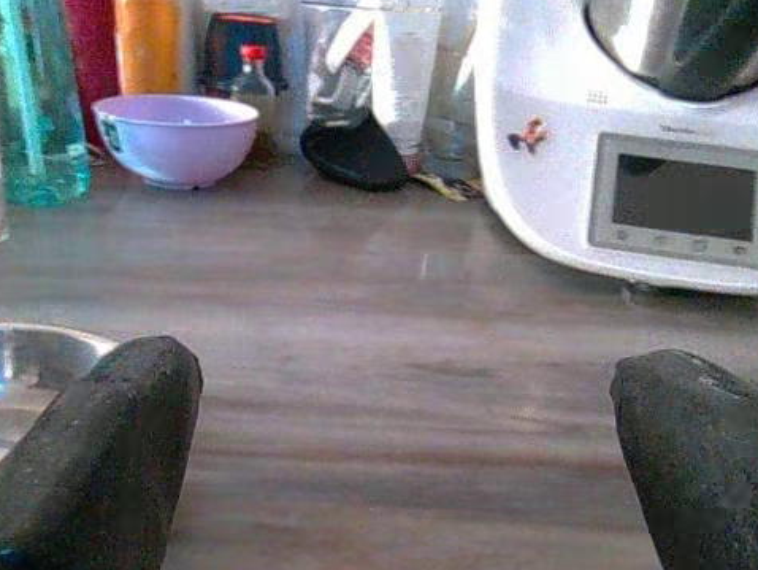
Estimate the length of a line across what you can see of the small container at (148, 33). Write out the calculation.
True size ~ 5.7 cm
Opposite edges: (116, 35), (178, 33)
Size in the image = sqrt((178 - 116)**2 + (35 - 33)**2) = 62 px
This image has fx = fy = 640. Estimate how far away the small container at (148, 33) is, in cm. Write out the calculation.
Distance = focal length * true size / size in the image = 640 * 5.7 / 62 = 58.8 cm
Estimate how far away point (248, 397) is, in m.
0.292
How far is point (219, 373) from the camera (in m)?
0.307
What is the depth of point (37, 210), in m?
0.486
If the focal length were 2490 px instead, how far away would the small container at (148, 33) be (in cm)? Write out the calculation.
Distance = focal length * true size / size in the image = 2490 * 5.7 / 62 = 228.9 cm
